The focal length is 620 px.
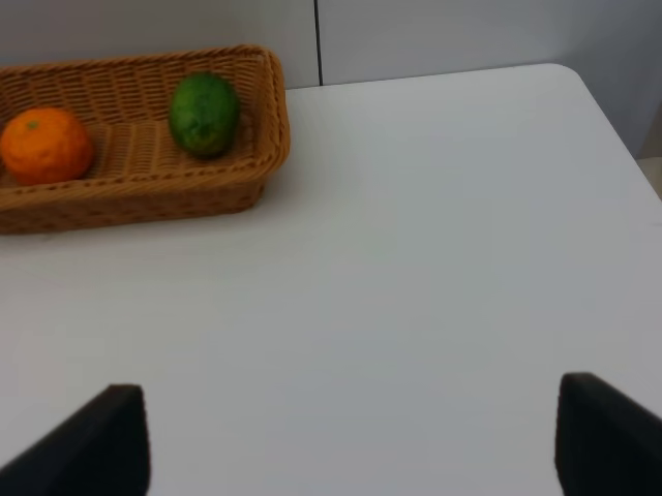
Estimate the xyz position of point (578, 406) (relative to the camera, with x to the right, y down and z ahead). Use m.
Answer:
(0.043, 0.026, 0.108)

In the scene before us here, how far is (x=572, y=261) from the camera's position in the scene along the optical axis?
44.5cm

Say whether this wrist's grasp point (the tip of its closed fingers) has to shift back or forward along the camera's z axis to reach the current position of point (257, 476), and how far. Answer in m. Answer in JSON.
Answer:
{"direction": "forward", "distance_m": 0.236}

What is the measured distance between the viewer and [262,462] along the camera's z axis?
0.361 m

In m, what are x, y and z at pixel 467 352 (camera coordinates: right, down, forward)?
(0.088, 0.065, 0.400)

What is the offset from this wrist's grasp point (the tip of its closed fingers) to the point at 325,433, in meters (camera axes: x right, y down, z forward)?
(-0.007, 0.077, 0.250)

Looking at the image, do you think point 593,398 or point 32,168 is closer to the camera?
point 593,398

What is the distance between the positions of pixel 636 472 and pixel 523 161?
46.0 cm

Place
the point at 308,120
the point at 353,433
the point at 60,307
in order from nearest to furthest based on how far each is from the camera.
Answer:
the point at 353,433, the point at 60,307, the point at 308,120

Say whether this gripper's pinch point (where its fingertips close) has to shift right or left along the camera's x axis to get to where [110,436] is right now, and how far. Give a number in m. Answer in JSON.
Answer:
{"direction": "left", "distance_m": 0.040}

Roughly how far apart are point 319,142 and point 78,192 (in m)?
0.214

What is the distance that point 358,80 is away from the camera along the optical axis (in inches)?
24.34

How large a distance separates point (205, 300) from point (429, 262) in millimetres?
165

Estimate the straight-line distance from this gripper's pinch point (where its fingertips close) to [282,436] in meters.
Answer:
0.265

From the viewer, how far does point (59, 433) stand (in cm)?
9.7

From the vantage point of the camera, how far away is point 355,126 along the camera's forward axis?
1.883ft

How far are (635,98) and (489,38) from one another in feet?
0.622

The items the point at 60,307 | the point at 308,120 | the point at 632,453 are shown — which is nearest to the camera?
the point at 632,453

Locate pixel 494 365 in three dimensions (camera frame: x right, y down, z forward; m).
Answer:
(0.104, 0.071, 0.393)

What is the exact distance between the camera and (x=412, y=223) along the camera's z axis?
0.484 meters

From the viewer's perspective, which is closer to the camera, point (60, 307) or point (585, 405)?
point (585, 405)

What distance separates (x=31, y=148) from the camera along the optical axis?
47.7 cm

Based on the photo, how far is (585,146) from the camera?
53.0 centimetres

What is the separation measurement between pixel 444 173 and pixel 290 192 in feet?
0.426

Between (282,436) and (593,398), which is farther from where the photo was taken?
(282,436)

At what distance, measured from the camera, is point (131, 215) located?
0.490m

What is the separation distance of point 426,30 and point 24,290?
41.1cm
